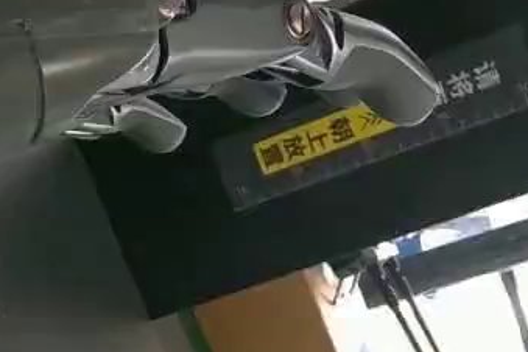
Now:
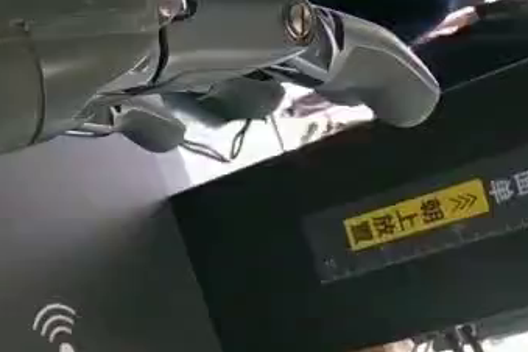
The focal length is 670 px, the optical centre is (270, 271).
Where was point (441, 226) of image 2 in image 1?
[351, 145]
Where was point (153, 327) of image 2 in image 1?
[59, 263]
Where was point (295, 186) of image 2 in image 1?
[202, 111]
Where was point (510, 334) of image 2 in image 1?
[442, 284]
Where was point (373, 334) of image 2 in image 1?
[290, 262]
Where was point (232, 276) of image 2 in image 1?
[143, 210]
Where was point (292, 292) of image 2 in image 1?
[205, 222]
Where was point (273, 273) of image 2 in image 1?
[185, 204]
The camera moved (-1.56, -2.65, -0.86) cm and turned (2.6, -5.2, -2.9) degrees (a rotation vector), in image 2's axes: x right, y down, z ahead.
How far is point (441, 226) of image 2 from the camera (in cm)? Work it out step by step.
Same point in image 1: (351, 145)
Lens distortion: small
Without the rotation = (351, 145) rotated by (-2.6, 5.2, 2.9) degrees = (418, 180)
Disparity in y = 180 - 226 = -46 px
Pixels from centre = 180 - 271 = -91 px
Depth = (focal length * move down - pixels from centre * move ahead) / disparity = (670 * (-2.65) - (-91) * (-0.86)) / (-46) = (-1775.5 - 78.26) / (-46) = -1853.76 / (-46) = 40.3 cm
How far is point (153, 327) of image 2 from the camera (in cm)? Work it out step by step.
Same point in image 1: (59, 263)
Lens distortion: small
Without the rotation = (59, 263) rotated by (-2.6, 5.2, 2.9) degrees = (124, 284)
Disparity in y = 284 - 327 = -43 px
Pixels from centre = 284 - 271 = 13 px
Depth = (focal length * move down - pixels from centre * move ahead) / disparity = (670 * (-2.65) - 13 * (-0.86)) / (-43) = (-1775.5 - (-11.18)) / (-43) = -1764.32 / (-43) = 41.0 cm
